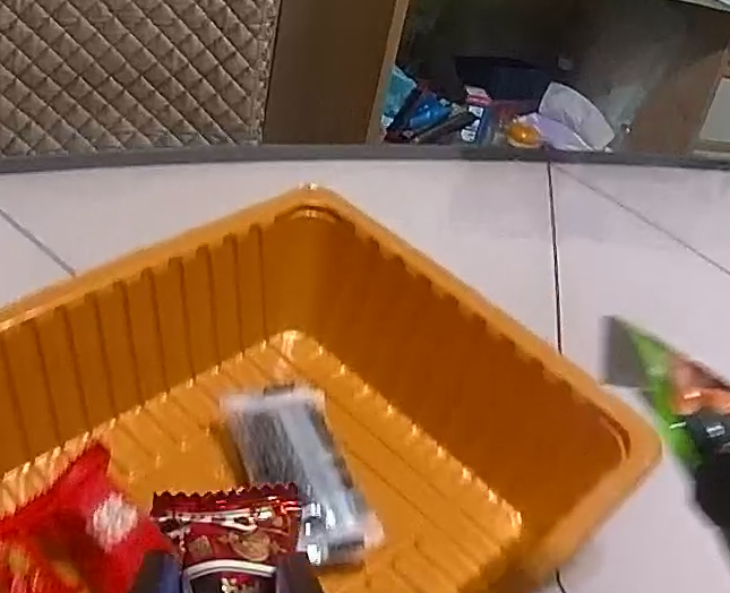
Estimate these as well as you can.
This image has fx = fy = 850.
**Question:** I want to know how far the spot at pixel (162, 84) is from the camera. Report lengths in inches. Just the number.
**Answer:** 43.2

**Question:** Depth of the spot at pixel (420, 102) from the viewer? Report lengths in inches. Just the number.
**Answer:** 45.5

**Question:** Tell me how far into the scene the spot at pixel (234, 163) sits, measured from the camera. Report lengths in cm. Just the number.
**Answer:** 55.2

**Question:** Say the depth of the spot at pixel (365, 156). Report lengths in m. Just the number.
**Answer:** 0.598

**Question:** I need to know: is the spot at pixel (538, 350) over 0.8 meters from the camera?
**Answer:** No

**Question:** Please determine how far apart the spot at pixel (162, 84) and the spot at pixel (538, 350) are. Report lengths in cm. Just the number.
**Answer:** 87.0

